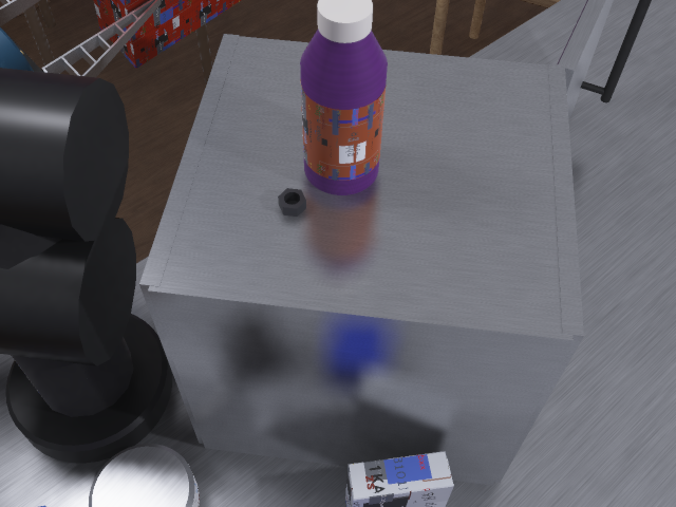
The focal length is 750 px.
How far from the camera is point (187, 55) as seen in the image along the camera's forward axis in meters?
2.105

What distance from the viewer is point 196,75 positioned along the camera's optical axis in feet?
6.749

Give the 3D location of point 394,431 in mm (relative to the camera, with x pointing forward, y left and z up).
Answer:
(575, -43, -137)

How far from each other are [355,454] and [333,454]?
0.020 m

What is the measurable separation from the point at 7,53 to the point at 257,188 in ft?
0.840

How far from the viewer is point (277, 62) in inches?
22.39

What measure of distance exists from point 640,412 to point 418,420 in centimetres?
25.4

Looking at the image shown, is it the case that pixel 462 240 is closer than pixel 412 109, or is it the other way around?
pixel 462 240

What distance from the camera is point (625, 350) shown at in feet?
2.364

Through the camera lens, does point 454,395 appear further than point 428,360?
Yes

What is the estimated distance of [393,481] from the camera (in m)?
0.558

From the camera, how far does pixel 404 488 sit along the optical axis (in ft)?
1.819

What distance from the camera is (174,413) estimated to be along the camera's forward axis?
678mm

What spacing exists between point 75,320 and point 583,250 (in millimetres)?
527

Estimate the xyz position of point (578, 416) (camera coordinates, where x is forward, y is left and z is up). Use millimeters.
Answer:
(680, -219, -149)

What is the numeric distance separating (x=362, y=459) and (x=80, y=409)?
24.1 cm

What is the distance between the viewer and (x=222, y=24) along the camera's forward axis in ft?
7.168

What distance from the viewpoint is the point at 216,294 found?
0.448 metres

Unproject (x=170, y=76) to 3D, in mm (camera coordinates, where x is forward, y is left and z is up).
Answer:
(2053, 460, 486)

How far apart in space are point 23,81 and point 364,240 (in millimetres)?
231

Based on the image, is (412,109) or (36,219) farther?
(412,109)
